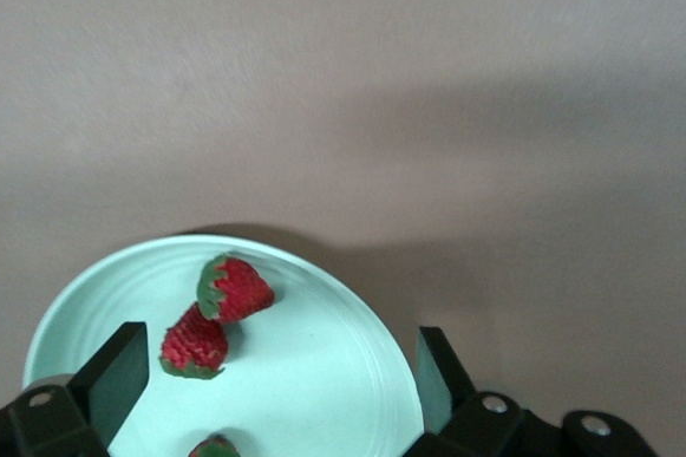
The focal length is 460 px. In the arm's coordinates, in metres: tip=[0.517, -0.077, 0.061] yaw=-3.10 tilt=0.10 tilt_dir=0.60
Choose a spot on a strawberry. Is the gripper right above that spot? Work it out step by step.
Strawberry: at (233, 292)
Spot straight below the gripper: (301, 289)
Offset right in the picture ≈ -0.029 m
Offset up in the picture ≈ 0.006 m
Picture right, in the arm's axes = (cos(yaw), sin(yaw)) = (cos(-3.10), sin(-3.10)) = (-0.999, -0.042)
Picture up, in the arm's axes = (-sin(yaw), cos(yaw)) = (0.042, -0.999)
Move = offset right * picture right + offset up * picture up = -0.029 * (-0.999, -0.042) + 0.006 * (0.042, -0.999) = (0.029, -0.005) m
Goal = tip + move = (0.517, -0.077) + (0.029, -0.005) = (0.546, -0.082) m
Length of the move = sqrt(0.029^2 + (-0.005)^2) = 0.029 m
Lined up (within 0.02 m)? 0.029 >= 0.02, so no
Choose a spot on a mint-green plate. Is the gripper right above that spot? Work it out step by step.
Mint-green plate: at (314, 383)
Spot straight below the gripper: (301, 289)
Offset right in the picture ≈ 0.005 m
Offset up in the picture ≈ -0.052 m
Picture right, in the arm's axes = (cos(yaw), sin(yaw)) = (cos(-3.10), sin(-3.10)) = (-0.999, -0.042)
Picture up, in the arm's axes = (-sin(yaw), cos(yaw)) = (0.042, -0.999)
Move = offset right * picture right + offset up * picture up = 0.005 * (-0.999, -0.042) + (-0.052) * (0.042, -0.999) = (-0.007, 0.052) m
Goal = tip + move = (0.517, -0.077) + (-0.007, 0.052) = (0.510, -0.025) m
Length of the move = sqrt((-0.007)^2 + 0.052^2) = 0.052 m
Lined up (within 0.02 m)? 0.052 >= 0.02, so no
